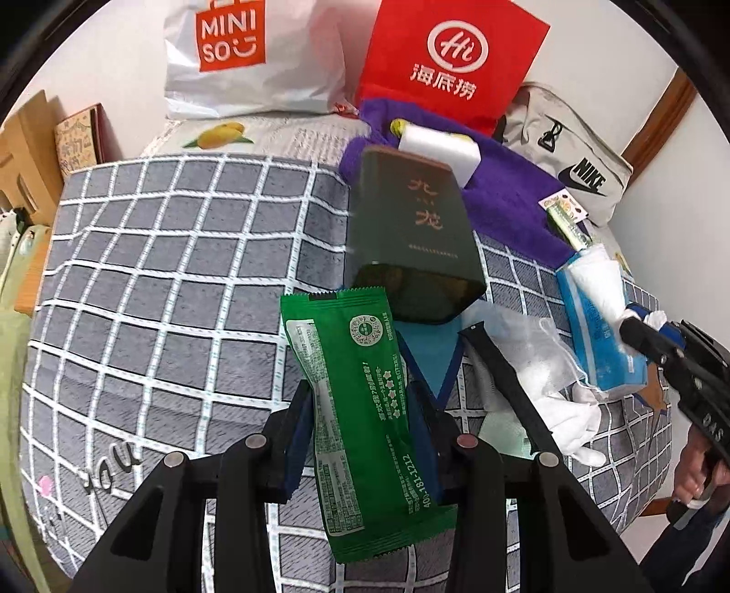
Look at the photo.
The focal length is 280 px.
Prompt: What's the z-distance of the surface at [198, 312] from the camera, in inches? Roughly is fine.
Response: 6in

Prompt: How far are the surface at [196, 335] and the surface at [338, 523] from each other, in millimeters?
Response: 137mm

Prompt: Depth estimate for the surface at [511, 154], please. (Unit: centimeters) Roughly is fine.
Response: 34cm

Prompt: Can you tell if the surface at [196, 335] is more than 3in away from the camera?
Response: yes

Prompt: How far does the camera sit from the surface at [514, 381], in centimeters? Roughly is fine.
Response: 18cm

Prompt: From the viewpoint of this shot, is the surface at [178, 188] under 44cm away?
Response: yes

